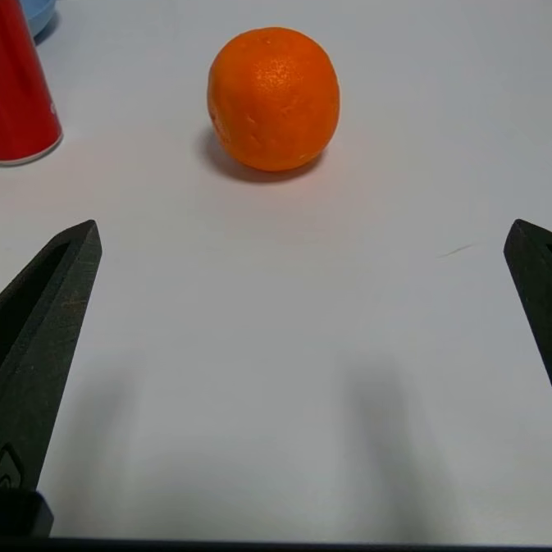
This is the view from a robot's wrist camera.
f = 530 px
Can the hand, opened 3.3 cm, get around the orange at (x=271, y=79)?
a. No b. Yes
a.
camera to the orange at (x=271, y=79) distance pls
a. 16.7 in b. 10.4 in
b.
